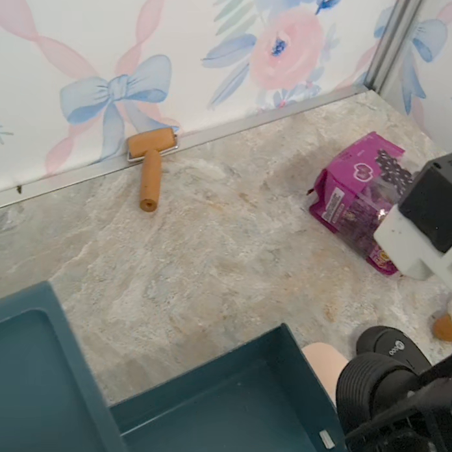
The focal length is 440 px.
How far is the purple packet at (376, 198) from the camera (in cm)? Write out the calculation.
True size ≈ 11.3 cm
Edge pixels: (343, 239), (403, 168)
Size in pixels = √((403 − 343)² + (239 − 168)²) = 93 px
Depth = focal length × true size / size in pixels = 440 × 11.3 / 93 = 53.5 cm
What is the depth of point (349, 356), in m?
0.45
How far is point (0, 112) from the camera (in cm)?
45.4
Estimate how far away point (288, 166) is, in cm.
60.8
